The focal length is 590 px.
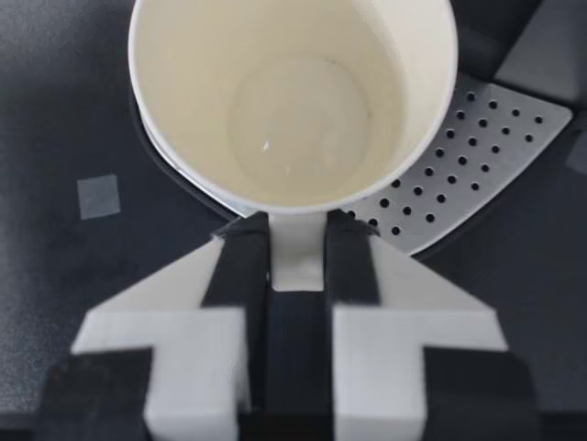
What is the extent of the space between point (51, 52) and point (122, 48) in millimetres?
36

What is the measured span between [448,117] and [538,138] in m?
0.035

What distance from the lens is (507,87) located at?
0.230m

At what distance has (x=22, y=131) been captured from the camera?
282 mm

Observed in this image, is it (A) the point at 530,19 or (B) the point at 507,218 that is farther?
(B) the point at 507,218

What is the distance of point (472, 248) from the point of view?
0.846ft

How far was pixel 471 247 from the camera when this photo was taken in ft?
0.847

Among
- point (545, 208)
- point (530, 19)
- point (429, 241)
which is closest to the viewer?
point (530, 19)

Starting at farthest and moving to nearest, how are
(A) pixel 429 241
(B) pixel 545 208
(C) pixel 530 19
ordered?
(B) pixel 545 208, (A) pixel 429 241, (C) pixel 530 19

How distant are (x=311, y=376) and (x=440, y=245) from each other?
3.12 inches

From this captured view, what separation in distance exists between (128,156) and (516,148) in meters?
0.172

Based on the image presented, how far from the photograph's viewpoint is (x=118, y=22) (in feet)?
0.940

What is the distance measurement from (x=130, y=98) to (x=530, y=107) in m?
0.179

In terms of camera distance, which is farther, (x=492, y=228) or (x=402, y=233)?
(x=492, y=228)

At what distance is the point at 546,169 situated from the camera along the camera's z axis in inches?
10.24

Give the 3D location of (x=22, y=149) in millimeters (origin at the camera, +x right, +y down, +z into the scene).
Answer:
(-129, -38, 280)

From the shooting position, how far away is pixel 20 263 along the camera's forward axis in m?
0.272

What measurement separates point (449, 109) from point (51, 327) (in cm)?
19.8

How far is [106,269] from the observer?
0.269m

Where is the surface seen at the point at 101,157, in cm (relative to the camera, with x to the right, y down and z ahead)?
(-9.0, -3.4, 27.7)

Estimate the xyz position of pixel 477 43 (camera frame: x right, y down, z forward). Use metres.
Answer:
(0.069, -0.069, 0.217)

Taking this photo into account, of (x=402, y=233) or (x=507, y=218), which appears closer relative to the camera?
(x=402, y=233)

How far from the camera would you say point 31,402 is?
0.859ft
